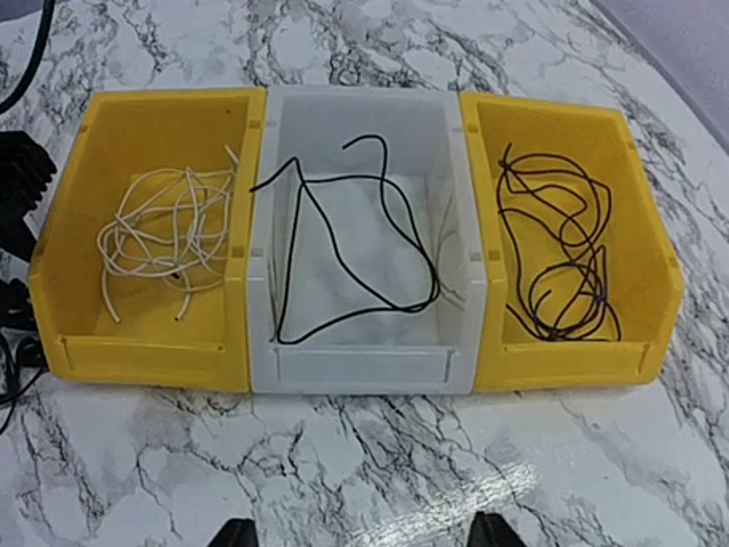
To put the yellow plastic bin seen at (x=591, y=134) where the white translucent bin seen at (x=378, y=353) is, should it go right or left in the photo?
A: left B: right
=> A: left
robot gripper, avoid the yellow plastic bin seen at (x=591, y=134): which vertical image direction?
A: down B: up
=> A: down
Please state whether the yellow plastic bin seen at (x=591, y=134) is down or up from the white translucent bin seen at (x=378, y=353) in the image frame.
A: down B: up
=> B: up
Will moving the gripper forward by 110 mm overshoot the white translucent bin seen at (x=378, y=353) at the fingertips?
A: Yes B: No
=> B: No
